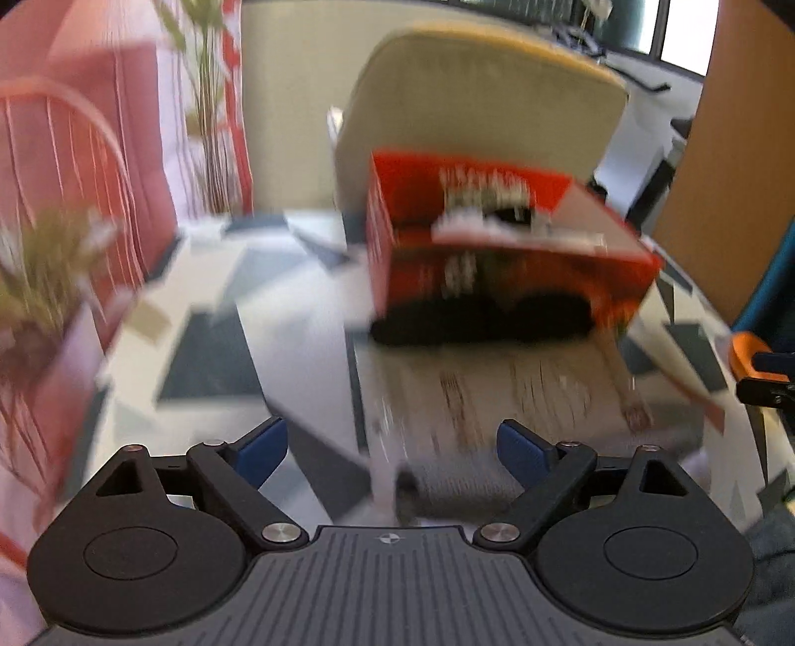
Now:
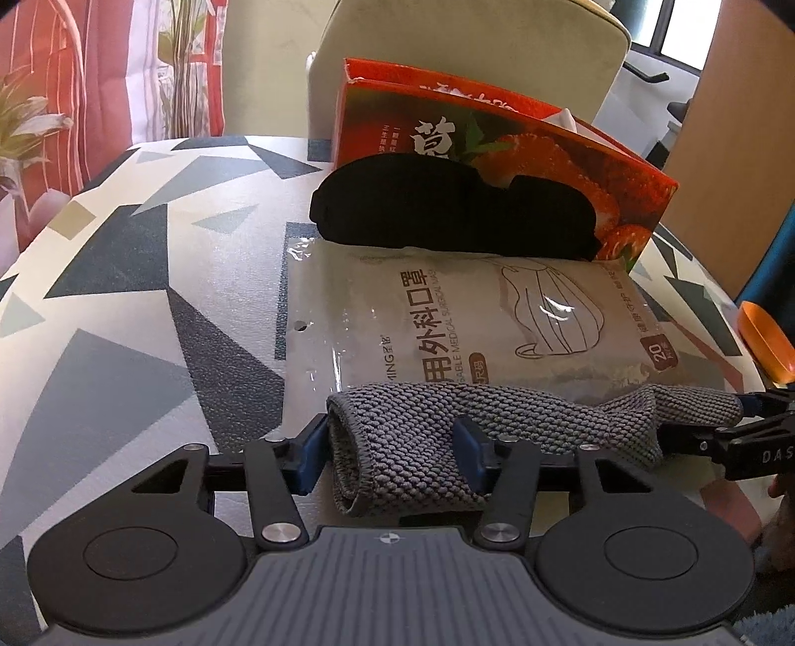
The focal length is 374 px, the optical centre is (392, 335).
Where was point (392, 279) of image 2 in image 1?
[434, 385]
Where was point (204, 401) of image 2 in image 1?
[315, 486]
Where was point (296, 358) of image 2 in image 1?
[375, 449]
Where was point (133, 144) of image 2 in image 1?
[180, 229]
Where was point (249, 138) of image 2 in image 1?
[288, 223]
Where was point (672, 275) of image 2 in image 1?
[669, 319]
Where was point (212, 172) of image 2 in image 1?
[267, 270]
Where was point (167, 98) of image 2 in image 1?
[201, 173]
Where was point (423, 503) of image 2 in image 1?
hidden
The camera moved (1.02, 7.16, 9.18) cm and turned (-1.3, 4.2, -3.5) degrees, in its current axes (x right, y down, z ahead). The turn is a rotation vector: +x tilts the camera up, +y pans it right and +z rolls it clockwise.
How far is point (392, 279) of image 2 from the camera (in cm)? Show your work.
In image 1: (434, 385)
Lens distortion: small
Without the rotation = (434, 385) rotated by (1.3, -4.2, 3.5) degrees = (404, 378)
Parallax in y = 378 − 279 = 99 px
Pixels from centre = 378 − 335 = 43 px
Depth = (focal length × move down − pixels from centre × move ahead) / parallax = (374 × 7.16 − 43 × 9.18) / 99 = (2677.84 − 394.74) / 99 = 2283.1 / 99 = 23.1 cm
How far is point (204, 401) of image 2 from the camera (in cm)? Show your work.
In image 1: (315, 486)
Lens distortion: too large to triangulate
Depth ≈ 16.9 cm
